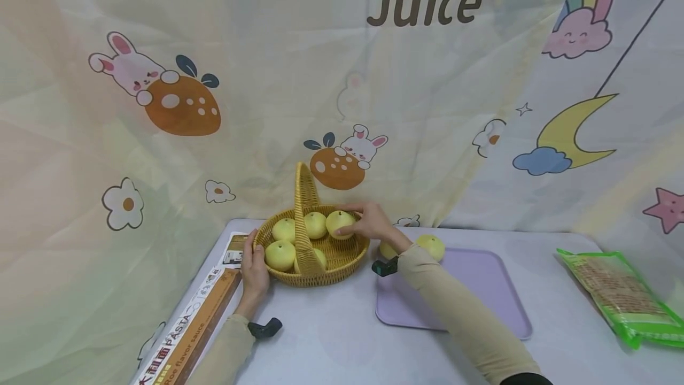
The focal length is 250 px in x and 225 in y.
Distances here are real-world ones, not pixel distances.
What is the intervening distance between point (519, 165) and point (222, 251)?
737 millimetres

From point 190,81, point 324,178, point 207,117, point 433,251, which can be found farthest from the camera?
point 324,178

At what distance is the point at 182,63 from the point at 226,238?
17.82 inches

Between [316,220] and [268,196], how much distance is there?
155 mm

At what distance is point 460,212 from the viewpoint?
2.178 ft

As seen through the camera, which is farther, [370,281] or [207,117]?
[370,281]

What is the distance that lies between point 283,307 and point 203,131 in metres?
0.444

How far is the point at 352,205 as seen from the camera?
562mm

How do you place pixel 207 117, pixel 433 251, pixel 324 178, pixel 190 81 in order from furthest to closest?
pixel 324 178 → pixel 433 251 → pixel 207 117 → pixel 190 81

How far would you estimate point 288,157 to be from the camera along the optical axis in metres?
0.572

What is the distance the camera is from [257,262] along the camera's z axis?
20.48 inches

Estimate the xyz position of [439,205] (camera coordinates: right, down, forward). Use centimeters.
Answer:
(26.1, 3.9, 65.8)

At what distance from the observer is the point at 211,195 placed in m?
0.639

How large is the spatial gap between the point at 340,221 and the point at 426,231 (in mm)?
267

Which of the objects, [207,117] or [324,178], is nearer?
[207,117]

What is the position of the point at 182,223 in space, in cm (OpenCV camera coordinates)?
(-34.0, 7.6, 53.8)

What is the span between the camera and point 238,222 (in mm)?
722

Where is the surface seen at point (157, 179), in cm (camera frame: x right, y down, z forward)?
(-34.3, -2.5, 46.8)

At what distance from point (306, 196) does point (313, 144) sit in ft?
0.556

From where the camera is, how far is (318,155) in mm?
567

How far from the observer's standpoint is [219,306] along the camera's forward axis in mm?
513

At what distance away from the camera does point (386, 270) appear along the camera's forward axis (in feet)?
1.571
